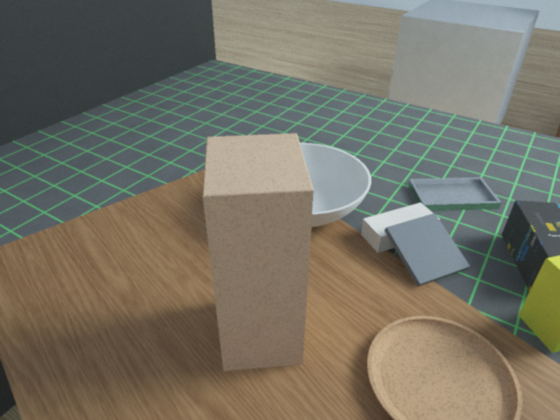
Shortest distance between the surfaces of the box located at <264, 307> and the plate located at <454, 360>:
6.4 centimetres
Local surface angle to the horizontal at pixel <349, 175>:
57°
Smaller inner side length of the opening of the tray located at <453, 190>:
6.4 centimetres
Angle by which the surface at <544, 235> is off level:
0°
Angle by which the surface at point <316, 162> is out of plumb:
34°
